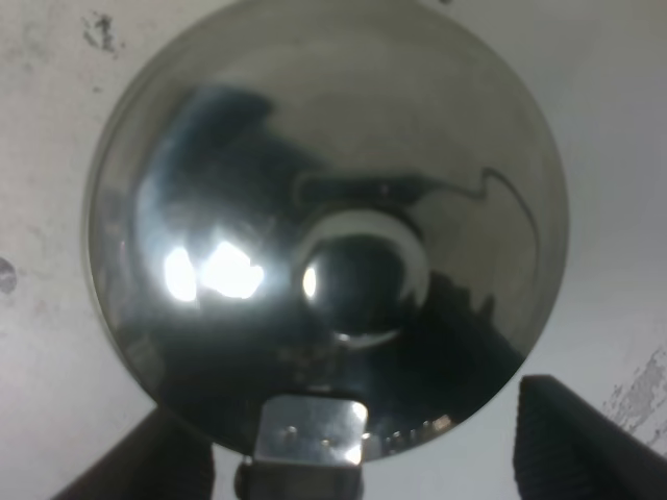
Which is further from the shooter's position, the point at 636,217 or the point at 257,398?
the point at 636,217

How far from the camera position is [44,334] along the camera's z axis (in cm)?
18.1

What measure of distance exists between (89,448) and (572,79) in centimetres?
17.9

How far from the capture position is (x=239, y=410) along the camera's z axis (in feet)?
0.301

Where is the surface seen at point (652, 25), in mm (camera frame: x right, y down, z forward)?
(94, -67, 185)

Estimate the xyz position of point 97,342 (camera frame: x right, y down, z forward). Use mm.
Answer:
(-68, 26, 183)

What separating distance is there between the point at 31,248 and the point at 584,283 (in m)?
0.164

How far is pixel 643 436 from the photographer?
0.684 ft

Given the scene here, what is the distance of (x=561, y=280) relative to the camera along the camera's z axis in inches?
7.69

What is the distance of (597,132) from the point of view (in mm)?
189

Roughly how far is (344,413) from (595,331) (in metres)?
0.135

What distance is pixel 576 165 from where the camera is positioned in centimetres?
19.0

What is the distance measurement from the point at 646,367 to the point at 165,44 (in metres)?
0.176

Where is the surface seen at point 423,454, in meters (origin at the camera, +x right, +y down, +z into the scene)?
(0.029, 0.064, 0.200)

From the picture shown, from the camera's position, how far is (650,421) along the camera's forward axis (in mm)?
207

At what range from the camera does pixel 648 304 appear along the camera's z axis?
0.200m

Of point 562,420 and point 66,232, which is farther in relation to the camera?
point 66,232

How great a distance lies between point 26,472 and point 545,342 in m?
0.162

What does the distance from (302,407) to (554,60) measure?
0.139 meters

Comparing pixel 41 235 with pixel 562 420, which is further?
pixel 41 235

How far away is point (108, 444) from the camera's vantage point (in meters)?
0.189
